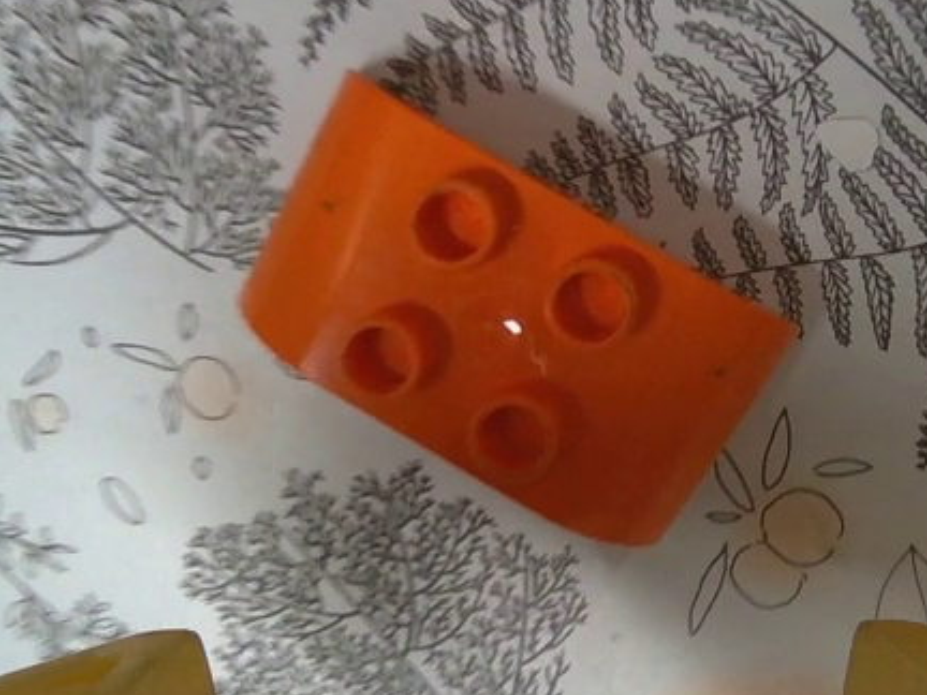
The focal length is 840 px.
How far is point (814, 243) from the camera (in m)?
0.101
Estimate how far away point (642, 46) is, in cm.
10.0
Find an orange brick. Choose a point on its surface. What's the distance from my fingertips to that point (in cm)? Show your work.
Where the fingertips would meet: at (529, 666), depth ≈ 9.3 cm
Orange brick: at (513, 348), depth ≈ 9.0 cm
Forward = object depth − fingertip depth = 9.0 − 9.3 = -0.3 cm
Right of the fingertips ≈ -0.2 cm
Down from the fingertips ≈ -3.5 cm
Total distance = √(forward² + right² + down²) = √((-0.3)² + (-0.2)² + (-3.5)²) = 3.5 cm
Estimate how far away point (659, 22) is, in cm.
9.9
